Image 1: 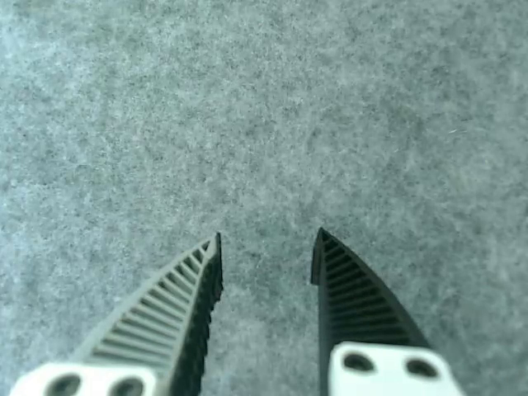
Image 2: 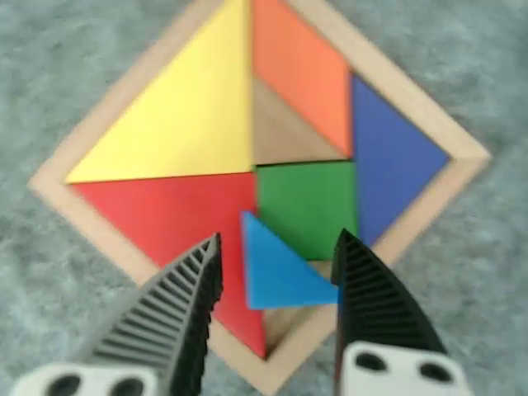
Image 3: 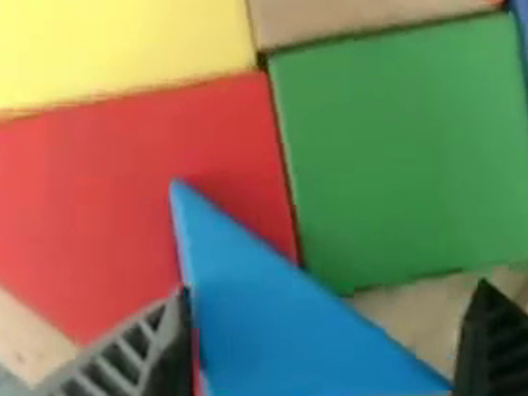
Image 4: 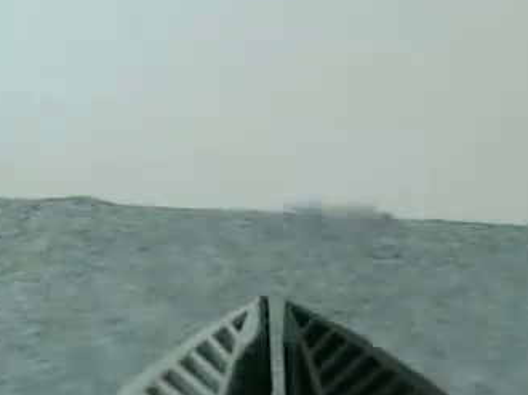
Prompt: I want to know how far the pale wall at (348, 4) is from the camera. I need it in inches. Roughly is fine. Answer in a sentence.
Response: That's 16 inches.

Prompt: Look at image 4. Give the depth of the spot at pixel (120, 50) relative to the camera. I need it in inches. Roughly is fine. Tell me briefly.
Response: Looks like 18 inches.

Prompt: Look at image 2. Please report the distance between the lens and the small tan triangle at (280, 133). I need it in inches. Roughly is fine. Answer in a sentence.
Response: I'd estimate 5 inches.

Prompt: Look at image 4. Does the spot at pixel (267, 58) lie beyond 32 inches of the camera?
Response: Nope

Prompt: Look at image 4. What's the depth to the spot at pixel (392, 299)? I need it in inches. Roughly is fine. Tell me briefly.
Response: About 14 inches.

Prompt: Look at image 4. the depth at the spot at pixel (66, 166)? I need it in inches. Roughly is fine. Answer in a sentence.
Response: The spot at pixel (66, 166) sits about 20 inches away.

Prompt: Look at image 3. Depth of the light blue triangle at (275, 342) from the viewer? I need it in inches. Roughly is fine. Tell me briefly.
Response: 5 inches.

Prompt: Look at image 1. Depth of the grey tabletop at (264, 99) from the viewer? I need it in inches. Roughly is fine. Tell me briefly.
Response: Looks like 6 inches.

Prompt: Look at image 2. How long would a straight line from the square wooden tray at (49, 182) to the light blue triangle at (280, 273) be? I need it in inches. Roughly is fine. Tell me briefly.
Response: Just about 3 inches.

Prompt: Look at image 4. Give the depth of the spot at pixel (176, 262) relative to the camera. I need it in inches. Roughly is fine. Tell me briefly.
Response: Maybe 16 inches.

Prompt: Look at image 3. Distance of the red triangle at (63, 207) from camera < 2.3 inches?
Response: Nope

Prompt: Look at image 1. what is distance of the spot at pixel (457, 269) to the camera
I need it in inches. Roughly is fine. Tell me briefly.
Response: About 6 inches from the camera.

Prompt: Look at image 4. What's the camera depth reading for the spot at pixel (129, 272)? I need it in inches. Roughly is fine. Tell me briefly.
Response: Around 16 inches.

